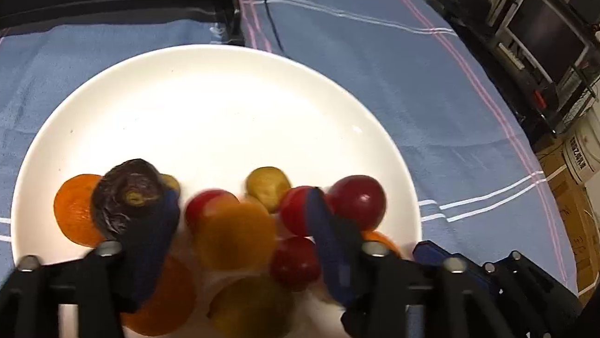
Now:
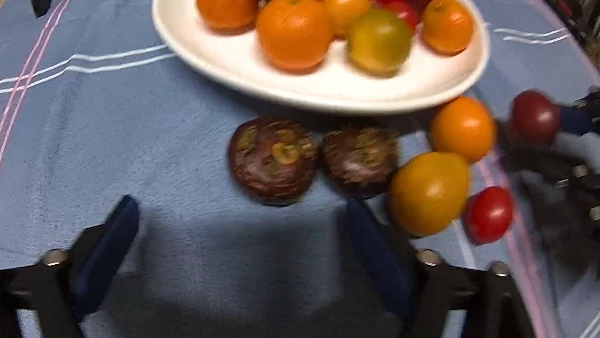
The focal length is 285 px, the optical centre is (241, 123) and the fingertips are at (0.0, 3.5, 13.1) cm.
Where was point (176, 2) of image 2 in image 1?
[44, 182]
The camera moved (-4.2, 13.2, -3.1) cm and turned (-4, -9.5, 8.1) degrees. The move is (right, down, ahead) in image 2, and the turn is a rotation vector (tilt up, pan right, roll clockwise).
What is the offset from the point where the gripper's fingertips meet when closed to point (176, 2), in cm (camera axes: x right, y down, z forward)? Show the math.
Same point in image 1: (44, 182)
Lens distortion: too large to triangulate
Depth by eye ≈ 19.9 cm
Right of the camera ≈ -5.0 cm
Down from the camera ≈ -9.2 cm
From the fingertips = (right, down, depth) − fingertips = (-5.0, -9.2, 19.9) − (0.0, 3.5, 13.1) = (-5.0, -12.7, 6.8) cm
Between the fingers? no
